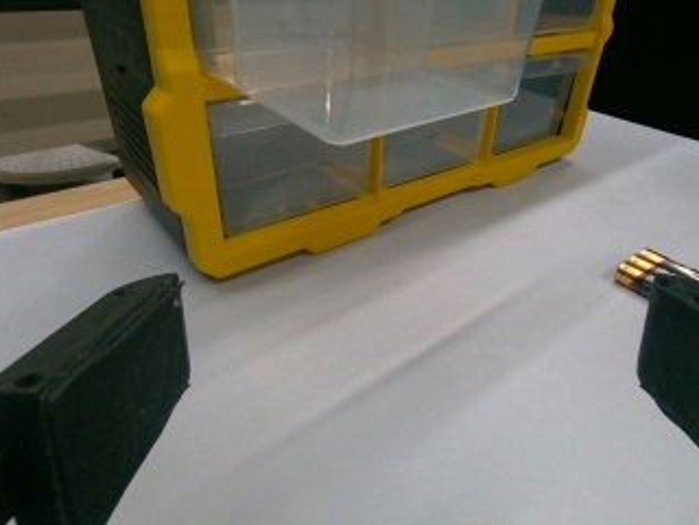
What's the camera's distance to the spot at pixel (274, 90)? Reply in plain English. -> Maybe 18.3 cm.
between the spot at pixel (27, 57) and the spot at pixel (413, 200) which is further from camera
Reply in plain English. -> The spot at pixel (27, 57) sits farther back.
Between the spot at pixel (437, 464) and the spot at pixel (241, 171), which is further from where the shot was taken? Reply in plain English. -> The spot at pixel (241, 171) sits farther back.
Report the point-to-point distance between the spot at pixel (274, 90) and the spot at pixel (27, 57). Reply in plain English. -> I get 118.0 cm.
